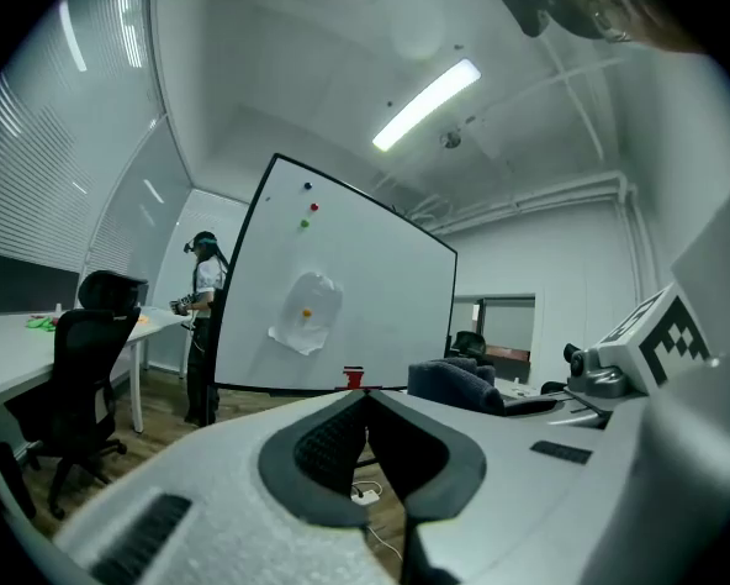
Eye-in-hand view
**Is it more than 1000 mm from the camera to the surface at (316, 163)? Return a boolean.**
true

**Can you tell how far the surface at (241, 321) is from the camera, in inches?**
That's 21.4 in.

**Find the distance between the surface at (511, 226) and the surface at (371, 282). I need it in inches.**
About 97.7 in.

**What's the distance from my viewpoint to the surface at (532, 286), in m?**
1.772 m from the camera.

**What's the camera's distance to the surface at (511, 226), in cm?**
Roughly 209.2 cm from the viewpoint.

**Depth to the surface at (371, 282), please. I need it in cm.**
It's 82.5 cm away.

